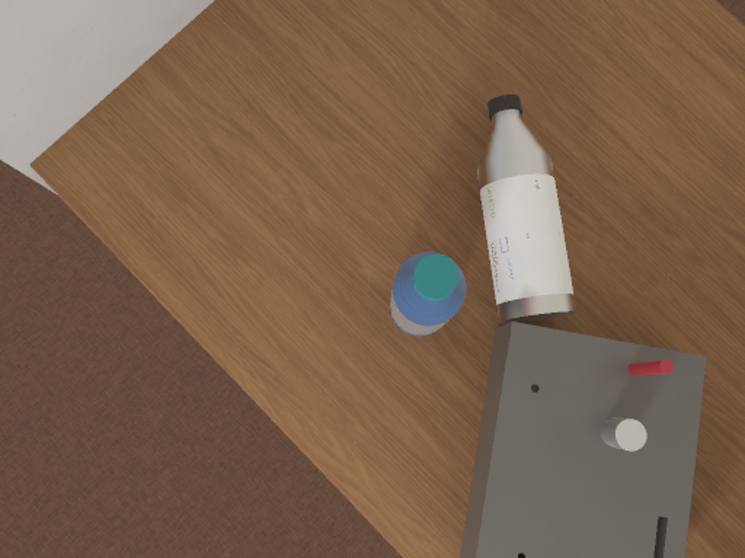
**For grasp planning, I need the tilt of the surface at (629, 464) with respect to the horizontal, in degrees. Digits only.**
0

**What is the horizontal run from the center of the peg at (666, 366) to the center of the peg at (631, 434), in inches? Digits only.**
2.0

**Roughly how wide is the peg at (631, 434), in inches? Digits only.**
0.9

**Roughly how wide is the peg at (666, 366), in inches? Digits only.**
0.4

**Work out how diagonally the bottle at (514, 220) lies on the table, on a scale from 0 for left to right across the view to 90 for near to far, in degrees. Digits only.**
83

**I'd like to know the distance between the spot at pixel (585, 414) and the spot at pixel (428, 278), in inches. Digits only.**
7.3

